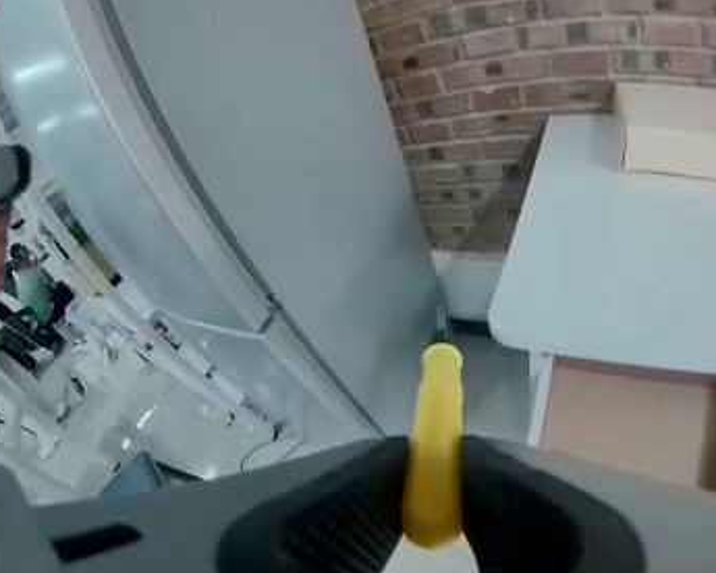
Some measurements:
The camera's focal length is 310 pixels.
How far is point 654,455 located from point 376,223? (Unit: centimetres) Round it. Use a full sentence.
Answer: Measured in 3D, the distance from point 654,455 to point 376,223 is 65 cm.
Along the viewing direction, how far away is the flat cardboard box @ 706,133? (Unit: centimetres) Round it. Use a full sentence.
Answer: The distance from the camera to the flat cardboard box @ 706,133 is 20 cm.
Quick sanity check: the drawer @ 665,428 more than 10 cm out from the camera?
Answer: yes
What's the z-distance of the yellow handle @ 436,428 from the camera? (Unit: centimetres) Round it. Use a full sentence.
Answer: The z-distance from the camera to the yellow handle @ 436,428 is 11 cm.
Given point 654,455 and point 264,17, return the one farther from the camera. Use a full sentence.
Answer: In this photo, of point 654,455 and point 264,17, the more distant one is point 264,17.
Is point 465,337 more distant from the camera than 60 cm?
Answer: yes
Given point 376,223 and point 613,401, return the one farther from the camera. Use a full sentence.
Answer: From the camera's viewpoint, the farther of point 376,223 and point 613,401 is point 376,223.
